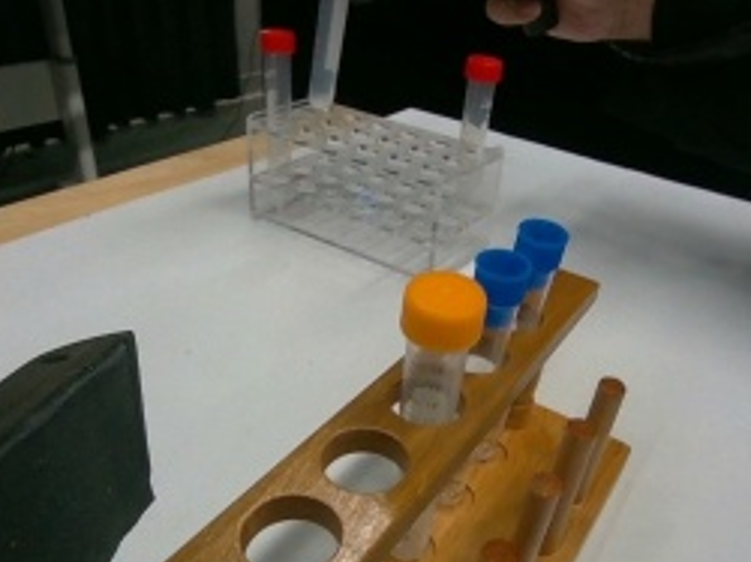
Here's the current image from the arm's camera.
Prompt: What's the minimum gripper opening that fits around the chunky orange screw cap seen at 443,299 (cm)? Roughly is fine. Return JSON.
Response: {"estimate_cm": 2}

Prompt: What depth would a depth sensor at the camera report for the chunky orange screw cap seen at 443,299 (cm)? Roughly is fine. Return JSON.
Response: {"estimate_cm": 16}

